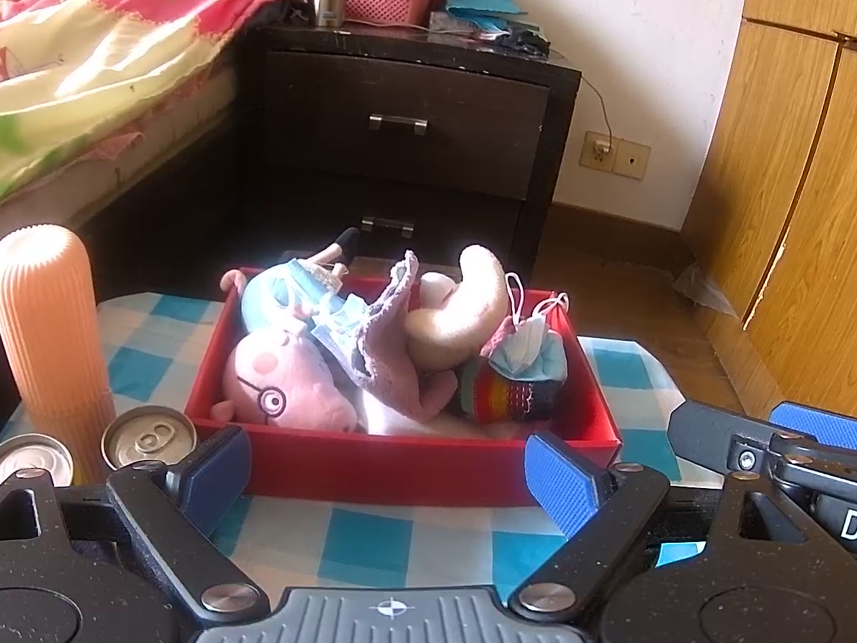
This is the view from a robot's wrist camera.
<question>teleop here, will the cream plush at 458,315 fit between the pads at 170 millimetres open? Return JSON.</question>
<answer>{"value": true}</answer>
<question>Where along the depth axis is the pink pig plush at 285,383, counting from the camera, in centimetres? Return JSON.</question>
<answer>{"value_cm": 35.2}</answer>
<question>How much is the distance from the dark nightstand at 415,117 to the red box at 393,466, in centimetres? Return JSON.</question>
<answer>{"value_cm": 63.3}</answer>
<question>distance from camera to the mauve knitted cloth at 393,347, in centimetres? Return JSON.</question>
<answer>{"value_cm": 33.7}</answer>
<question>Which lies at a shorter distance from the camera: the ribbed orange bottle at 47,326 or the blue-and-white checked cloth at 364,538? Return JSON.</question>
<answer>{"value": "ribbed orange bottle"}</answer>
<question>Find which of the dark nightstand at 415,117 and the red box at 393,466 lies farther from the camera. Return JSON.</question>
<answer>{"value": "dark nightstand"}</answer>
